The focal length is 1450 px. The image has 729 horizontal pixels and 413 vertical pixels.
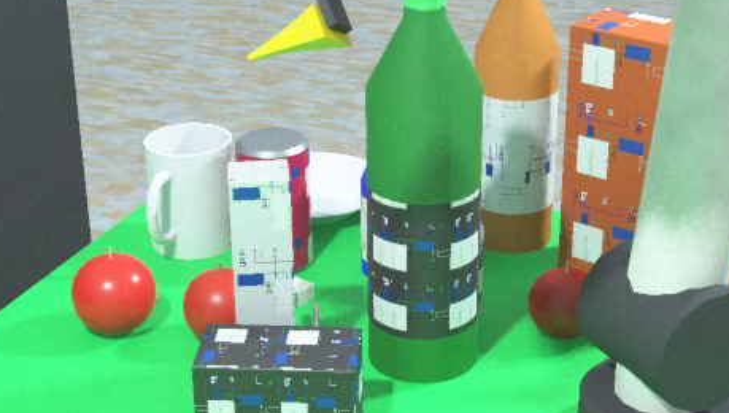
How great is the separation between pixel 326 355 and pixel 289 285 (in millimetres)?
81

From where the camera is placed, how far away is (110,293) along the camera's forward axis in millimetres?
1182

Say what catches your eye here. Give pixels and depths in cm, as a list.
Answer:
- box [278,391]: 103.0 cm
- bottle [423,196]: 107.7 cm

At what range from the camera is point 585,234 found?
50.83 inches

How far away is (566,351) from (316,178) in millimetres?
402

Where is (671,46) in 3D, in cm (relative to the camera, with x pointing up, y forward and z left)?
(10.5, 96.7, -20.2)

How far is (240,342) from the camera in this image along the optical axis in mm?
1058

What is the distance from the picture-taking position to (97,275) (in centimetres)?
118.8

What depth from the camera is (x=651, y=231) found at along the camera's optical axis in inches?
39.28

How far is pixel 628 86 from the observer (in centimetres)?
121.3

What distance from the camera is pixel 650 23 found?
4.030 feet

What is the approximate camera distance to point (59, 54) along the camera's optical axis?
1588 mm

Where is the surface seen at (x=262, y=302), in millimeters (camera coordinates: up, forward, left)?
(-73, 1103, 77)

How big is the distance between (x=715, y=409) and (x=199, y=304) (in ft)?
1.347
